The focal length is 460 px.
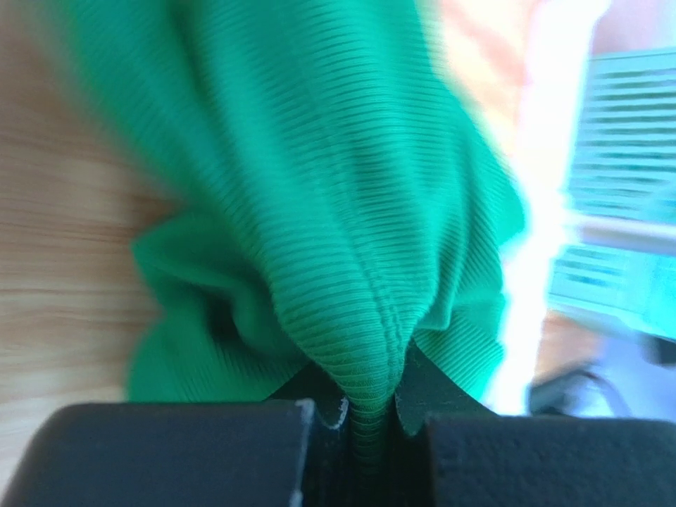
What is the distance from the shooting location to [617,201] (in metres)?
0.392

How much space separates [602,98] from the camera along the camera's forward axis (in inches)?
16.81

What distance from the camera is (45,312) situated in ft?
0.453

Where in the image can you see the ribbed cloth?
[343,243]

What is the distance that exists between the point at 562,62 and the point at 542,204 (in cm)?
11.5

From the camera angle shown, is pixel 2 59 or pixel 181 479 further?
pixel 2 59

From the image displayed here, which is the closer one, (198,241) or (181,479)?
(181,479)

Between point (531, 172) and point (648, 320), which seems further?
point (648, 320)

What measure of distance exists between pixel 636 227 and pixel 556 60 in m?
0.147

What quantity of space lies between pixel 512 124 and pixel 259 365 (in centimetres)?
29.3

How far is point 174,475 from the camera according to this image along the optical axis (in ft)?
0.104

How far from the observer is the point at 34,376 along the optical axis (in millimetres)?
139

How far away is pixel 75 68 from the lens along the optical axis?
130mm

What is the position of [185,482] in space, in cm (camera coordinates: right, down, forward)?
(-1.0, 1.5, 3.1)

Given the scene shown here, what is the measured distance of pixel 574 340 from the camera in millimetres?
595

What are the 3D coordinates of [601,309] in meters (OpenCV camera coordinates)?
(0.233, 0.049, 0.383)

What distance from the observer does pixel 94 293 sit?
147 mm
